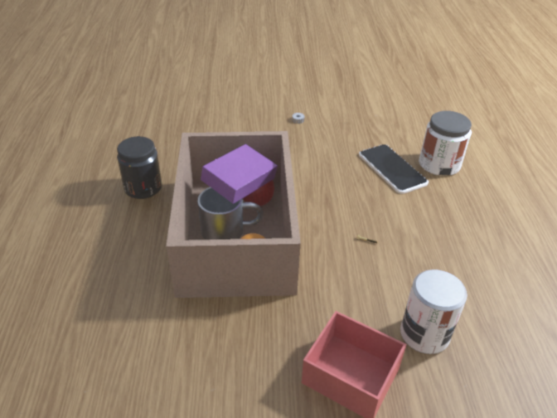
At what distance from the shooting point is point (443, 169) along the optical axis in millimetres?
1128

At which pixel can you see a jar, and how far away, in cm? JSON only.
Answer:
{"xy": [139, 167], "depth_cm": 101.3}

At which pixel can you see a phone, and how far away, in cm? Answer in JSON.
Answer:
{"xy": [393, 168], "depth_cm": 114.7}

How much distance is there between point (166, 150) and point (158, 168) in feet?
0.479

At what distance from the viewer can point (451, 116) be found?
1111mm

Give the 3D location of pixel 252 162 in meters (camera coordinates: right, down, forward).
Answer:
(-0.047, -0.083, 0.986)

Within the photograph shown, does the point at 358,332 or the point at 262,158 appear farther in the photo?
the point at 262,158

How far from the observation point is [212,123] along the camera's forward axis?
1.278 meters

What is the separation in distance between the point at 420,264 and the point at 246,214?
1.076 feet

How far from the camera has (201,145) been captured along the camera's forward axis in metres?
1.041

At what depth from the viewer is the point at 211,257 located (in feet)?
2.726

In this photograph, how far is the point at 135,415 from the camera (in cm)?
73.7

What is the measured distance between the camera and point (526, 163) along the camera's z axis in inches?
46.53

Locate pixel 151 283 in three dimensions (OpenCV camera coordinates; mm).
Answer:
(-213, 124, 912)

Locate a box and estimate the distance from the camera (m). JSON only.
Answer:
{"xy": [239, 173], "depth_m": 0.955}

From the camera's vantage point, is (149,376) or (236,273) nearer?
(149,376)

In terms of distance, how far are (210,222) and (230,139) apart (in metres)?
0.182

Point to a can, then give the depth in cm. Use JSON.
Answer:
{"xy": [433, 311], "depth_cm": 75.7}

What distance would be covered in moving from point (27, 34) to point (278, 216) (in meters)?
1.097

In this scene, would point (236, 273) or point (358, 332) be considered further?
point (236, 273)

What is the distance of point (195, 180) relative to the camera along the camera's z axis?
1.096 m
